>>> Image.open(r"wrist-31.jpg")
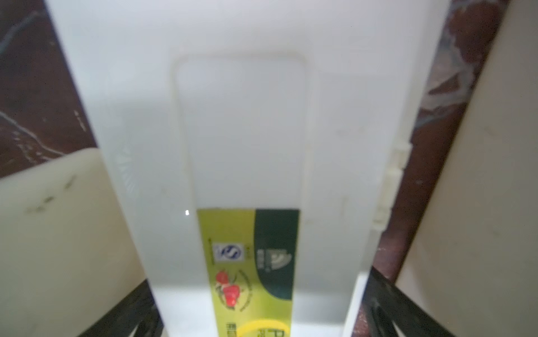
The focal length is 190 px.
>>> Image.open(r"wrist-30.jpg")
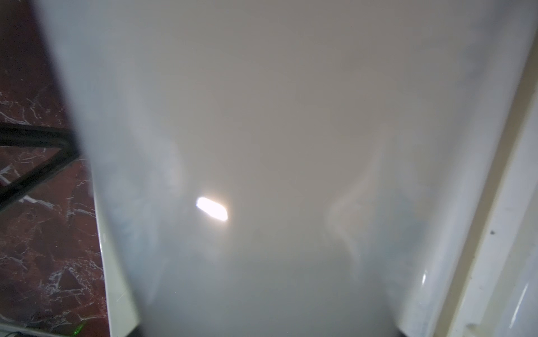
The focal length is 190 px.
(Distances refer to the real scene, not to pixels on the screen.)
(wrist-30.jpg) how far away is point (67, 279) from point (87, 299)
Straight-line distance, point (87, 299) to point (67, 279): 0.043 m.
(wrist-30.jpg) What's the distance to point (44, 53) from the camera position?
The z-distance from the camera to point (44, 53) is 0.224 m.
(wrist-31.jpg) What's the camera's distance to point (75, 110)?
Looking through the camera, point (75, 110) is about 0.078 m away.
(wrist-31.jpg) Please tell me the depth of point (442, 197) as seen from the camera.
Point (442, 197) has a depth from the camera of 0.083 m.
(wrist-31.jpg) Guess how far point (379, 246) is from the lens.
Along the camera's viewing axis, point (379, 246) is 0.102 m out.
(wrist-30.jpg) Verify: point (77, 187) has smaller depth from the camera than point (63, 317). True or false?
True.
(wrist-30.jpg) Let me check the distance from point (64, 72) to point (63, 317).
The distance of point (64, 72) from point (63, 317) is about 0.378 m.
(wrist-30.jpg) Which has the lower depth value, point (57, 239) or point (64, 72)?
Of the two, point (57, 239) and point (64, 72), the one nearest the camera is point (64, 72).
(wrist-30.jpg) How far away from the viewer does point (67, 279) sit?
Seen from the camera, point (67, 279) lies at a depth of 0.304 m.
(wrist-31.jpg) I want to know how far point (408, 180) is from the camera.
Point (408, 180) sits 0.086 m from the camera.
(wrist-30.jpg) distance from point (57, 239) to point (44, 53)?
The distance of point (57, 239) from point (44, 53) is about 0.243 m.
